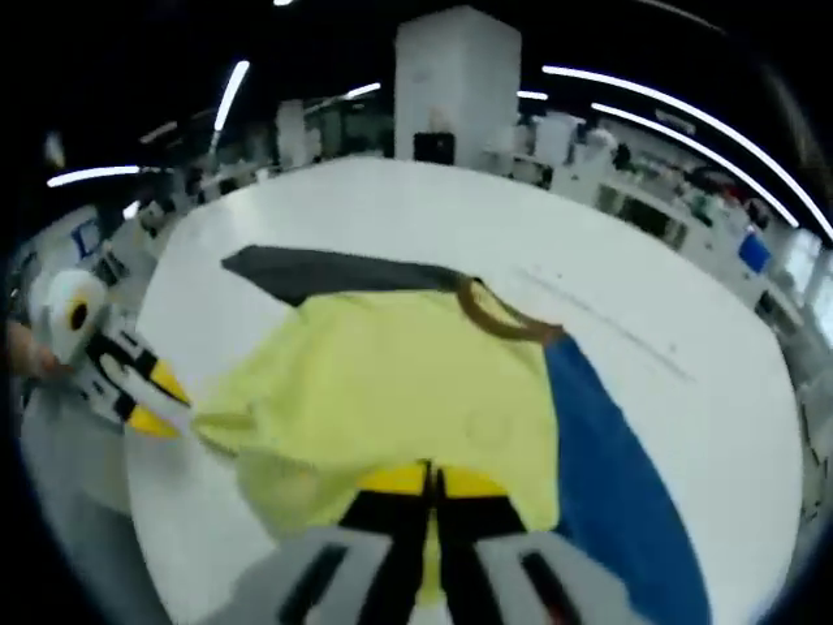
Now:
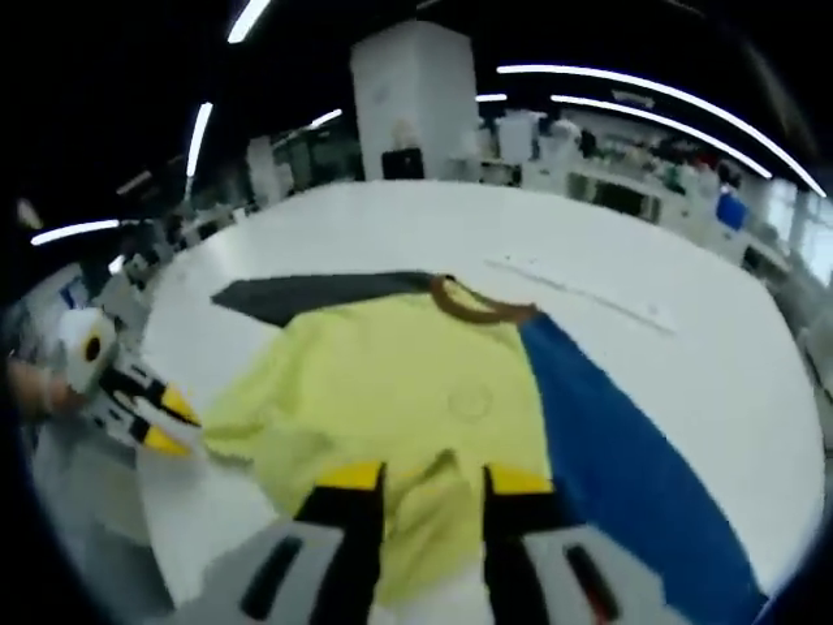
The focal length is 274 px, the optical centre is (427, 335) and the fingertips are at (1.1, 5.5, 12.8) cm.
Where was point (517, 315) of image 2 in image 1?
[543, 335]
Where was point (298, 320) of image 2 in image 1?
[312, 303]
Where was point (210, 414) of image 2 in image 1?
[202, 395]
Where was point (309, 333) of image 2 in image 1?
[322, 319]
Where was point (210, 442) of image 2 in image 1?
[199, 425]
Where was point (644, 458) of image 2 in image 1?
[643, 504]
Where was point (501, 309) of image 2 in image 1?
[531, 325]
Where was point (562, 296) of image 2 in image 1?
[586, 318]
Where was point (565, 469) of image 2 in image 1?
[571, 507]
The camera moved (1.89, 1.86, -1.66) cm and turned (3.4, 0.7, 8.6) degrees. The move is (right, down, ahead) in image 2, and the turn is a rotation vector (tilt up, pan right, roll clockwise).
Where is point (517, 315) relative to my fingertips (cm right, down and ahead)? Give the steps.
Same point in image 1: (543, 335)
Lens distortion: too large to triangulate
Depth ≈ 27.8 cm
Right of the camera ≈ 9.5 cm
Down from the camera ≈ -2.1 cm
From the fingertips = (right, down, depth) − fingertips = (9.5, -2.1, 27.8) − (1.1, 5.5, 12.8) = (8.4, -7.6, 15.0) cm
Between the fingers? no
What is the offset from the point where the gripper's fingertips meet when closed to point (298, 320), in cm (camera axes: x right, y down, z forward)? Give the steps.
Same point in image 1: (312, 303)
Lens distortion: small
Corrected for the turn = (312, 303) rotated by (-3.4, -0.7, -8.6) degrees = (306, 337)
Parallax in y = 337 − 320 = 17 px
Pixels from centre = 337 − 335 = 2 px
Depth = (focal length × move down − pixels from centre × move ahead) ÷ parallax = (274 × 1.86 − 2 × (-1.66)) ÷ 17 = (509.64 − (-3.32)) ÷ 17 = 512.96 ÷ 17 = 30.2 cm
Right of the camera ≈ -15.5 cm
Down from the camera ≈ -1.7 cm
From the fingertips = (right, down, depth) − fingertips = (-15.5, -1.7, 30.2) − (1.1, 5.5, 12.8) = (-16.6, -7.2, 17.4) cm
Between the fingers? no
